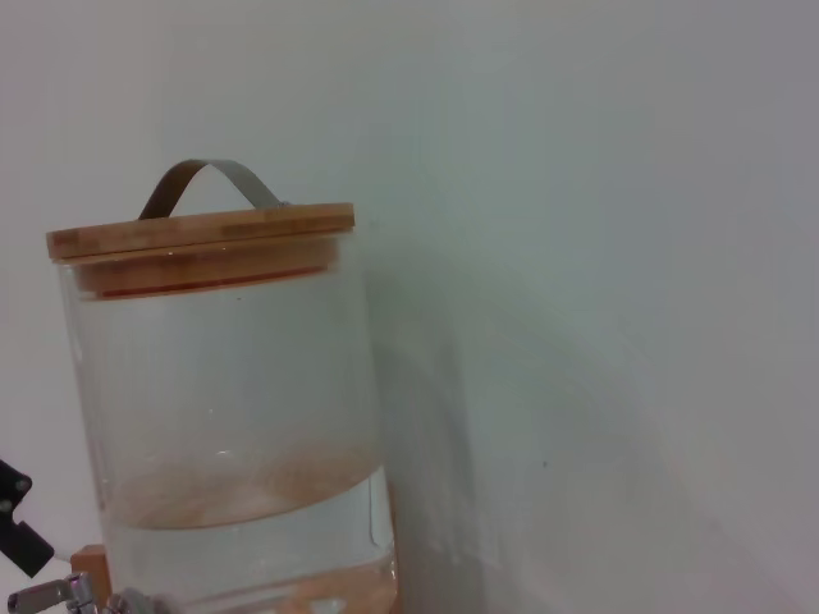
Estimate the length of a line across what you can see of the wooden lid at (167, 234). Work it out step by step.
Physical size ≈ 14.3 cm
Edge pixels: (48, 247), (353, 214)
Size in the image = √((353 − 48)² + (247 − 214)²) = 307 px
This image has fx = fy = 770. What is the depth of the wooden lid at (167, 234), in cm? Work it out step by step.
Distance from the camera = focal length × physical size / size in the image = 770 × 14.3 / 307 = 35.9 cm
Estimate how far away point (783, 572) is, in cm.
38.0
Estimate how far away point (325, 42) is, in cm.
49.2
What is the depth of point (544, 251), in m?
0.42
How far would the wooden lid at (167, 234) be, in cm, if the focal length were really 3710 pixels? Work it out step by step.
Distance from the camera = focal length × physical size / size in the image = 3710 × 14.3 / 307 = 172.8 cm
